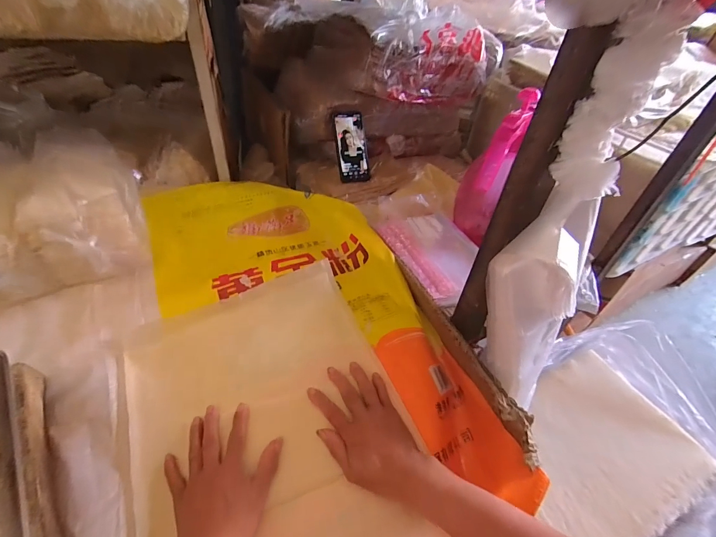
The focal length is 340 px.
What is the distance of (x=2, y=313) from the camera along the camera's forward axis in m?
0.504

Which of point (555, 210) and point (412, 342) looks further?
point (412, 342)

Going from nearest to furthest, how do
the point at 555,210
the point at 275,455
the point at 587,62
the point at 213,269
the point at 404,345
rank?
1. the point at 587,62
2. the point at 555,210
3. the point at 275,455
4. the point at 404,345
5. the point at 213,269

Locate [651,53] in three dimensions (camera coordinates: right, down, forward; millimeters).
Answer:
(214, -156, 250)

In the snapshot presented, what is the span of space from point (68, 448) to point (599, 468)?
3.012 feet

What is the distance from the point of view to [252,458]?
40.9cm

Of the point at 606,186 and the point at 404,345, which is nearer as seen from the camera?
the point at 606,186

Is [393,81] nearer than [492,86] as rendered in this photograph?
Yes

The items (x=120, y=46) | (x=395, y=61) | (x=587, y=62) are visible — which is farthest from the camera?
(x=120, y=46)

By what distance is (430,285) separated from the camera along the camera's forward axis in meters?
0.556

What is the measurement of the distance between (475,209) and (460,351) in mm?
276

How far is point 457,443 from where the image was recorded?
469mm

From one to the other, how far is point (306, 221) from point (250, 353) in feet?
1.021

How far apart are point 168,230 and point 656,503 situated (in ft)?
3.610

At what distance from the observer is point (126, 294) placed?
1.770ft

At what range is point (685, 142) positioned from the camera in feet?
1.778

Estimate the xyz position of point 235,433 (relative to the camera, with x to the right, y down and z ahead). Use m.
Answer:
(-0.148, 0.199, 0.414)

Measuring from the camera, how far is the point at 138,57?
3.207ft

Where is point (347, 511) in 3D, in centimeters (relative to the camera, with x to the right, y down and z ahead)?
(-1.1, 26.1, 36.9)

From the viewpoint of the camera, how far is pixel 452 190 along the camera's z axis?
2.492 feet

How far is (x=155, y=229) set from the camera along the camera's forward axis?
65.6 centimetres

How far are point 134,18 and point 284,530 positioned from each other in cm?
70.7

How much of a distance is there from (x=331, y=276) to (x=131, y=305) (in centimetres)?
31.3
